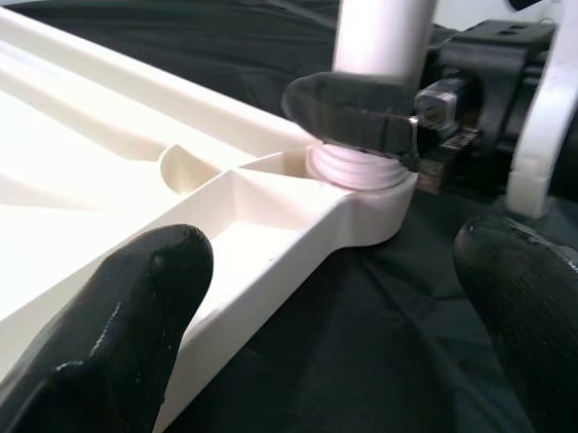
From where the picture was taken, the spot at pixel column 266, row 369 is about 0.141 meters away.
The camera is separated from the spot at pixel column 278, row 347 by 0.148 meters.
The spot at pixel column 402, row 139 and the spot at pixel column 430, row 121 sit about 0.009 meters from each other.
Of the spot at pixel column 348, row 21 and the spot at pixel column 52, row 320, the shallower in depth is the spot at pixel column 52, row 320.
